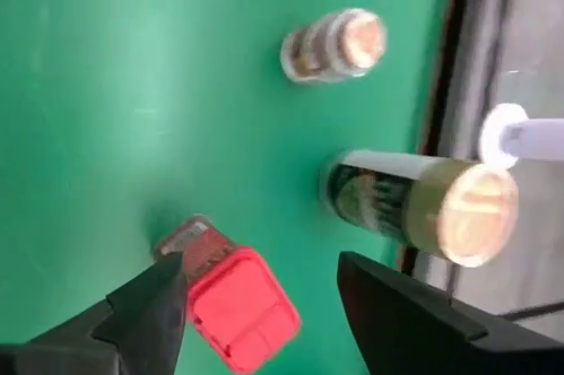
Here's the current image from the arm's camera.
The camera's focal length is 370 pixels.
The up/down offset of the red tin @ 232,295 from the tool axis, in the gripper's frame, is five centimetres down.
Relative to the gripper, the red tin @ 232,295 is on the left.
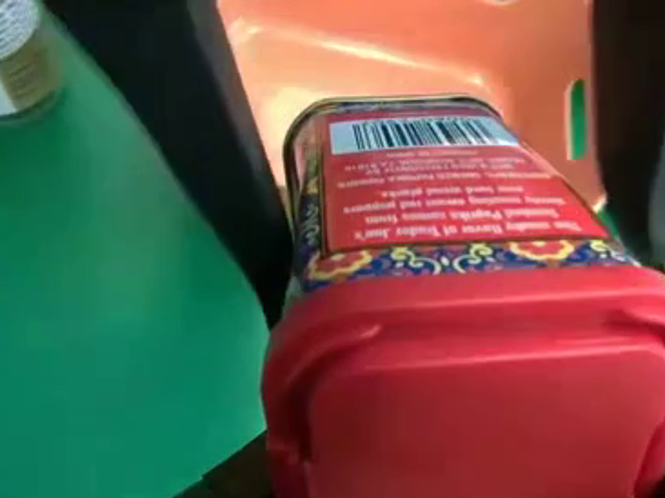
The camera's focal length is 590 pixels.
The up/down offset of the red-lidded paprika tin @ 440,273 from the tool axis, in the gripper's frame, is four centimetres up.
